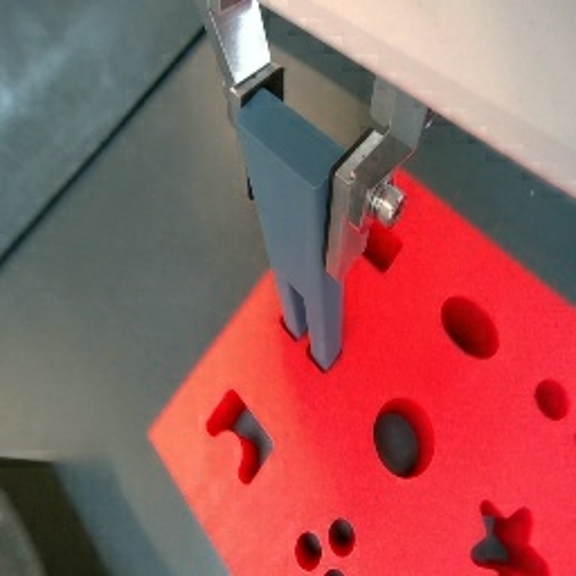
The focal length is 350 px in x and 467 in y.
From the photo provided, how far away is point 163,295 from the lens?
31.8 centimetres

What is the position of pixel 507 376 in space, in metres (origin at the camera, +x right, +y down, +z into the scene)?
(0.137, 0.041, 0.211)

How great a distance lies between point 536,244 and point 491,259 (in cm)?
8.3

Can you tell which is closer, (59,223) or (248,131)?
(248,131)

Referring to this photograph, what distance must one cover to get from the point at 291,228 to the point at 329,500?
0.132 metres

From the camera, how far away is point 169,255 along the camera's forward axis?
330mm

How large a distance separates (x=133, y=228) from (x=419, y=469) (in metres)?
0.295

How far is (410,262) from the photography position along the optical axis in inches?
9.52

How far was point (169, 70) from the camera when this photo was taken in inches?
16.02

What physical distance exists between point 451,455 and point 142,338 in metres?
0.248

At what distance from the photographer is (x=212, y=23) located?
0.115 meters

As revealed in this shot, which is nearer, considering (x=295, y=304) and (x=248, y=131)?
(x=248, y=131)

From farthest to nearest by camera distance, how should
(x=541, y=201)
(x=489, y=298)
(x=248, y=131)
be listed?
(x=541, y=201)
(x=489, y=298)
(x=248, y=131)

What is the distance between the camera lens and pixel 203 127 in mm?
372

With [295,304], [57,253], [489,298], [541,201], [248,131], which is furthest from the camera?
[57,253]

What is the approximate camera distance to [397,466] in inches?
9.60

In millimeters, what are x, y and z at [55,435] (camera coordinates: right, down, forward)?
(-191, 94, 294)

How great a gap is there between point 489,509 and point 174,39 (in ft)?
1.464

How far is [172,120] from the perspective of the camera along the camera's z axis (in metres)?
0.382

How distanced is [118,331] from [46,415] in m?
0.078

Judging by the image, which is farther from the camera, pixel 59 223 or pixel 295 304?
pixel 59 223

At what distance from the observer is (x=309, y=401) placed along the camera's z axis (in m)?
0.224

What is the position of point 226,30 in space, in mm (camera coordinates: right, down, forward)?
(-19, -65, 117)
